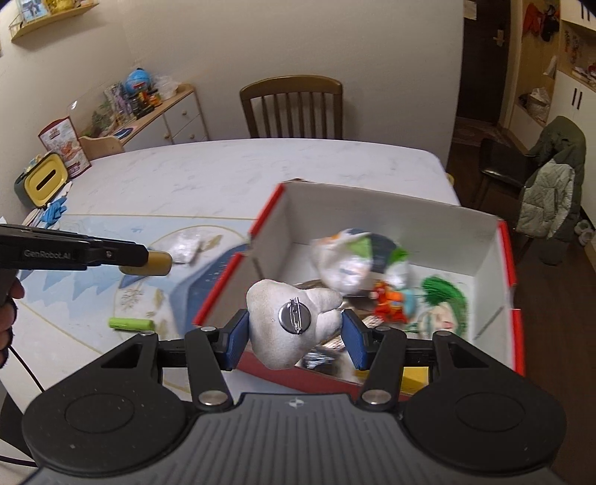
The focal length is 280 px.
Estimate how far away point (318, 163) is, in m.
0.563
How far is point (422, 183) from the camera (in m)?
0.488
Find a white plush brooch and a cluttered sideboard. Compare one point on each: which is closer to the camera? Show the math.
White plush brooch: at (287, 325), depth ≈ 13.3 cm
Cluttered sideboard: at (163, 112), depth ≈ 100.9 cm
Comparison: 13.3 < 100.9
Closer: white plush brooch
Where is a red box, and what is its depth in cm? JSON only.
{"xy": [506, 261], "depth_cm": 22.8}
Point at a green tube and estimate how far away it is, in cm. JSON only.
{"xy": [132, 322], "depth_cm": 33.3}
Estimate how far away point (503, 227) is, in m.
0.251
